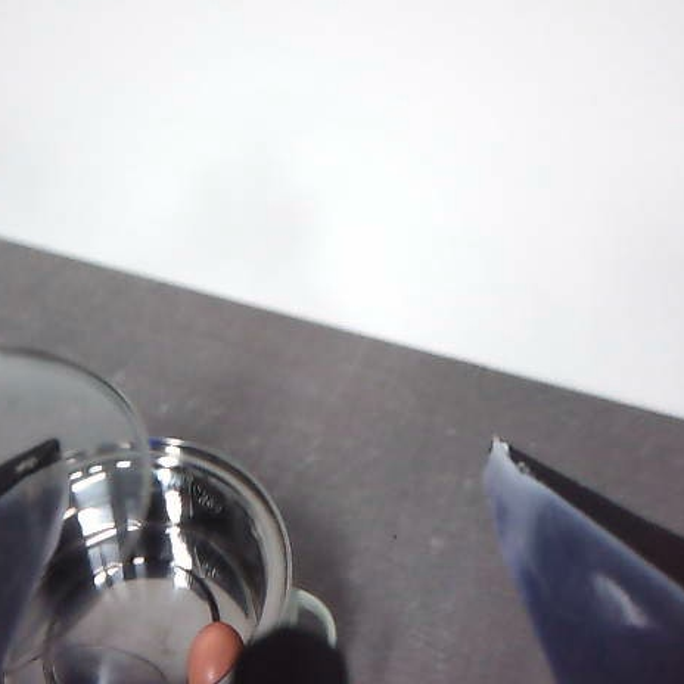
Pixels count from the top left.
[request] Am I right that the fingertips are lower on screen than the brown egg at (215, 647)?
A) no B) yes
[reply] A) no
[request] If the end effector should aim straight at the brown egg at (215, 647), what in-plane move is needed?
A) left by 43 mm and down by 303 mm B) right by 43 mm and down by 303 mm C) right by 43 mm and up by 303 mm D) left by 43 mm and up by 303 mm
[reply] A) left by 43 mm and down by 303 mm
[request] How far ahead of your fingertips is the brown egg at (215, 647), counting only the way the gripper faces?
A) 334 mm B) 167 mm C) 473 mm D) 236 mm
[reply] D) 236 mm
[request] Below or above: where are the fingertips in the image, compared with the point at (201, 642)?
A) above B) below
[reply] A) above
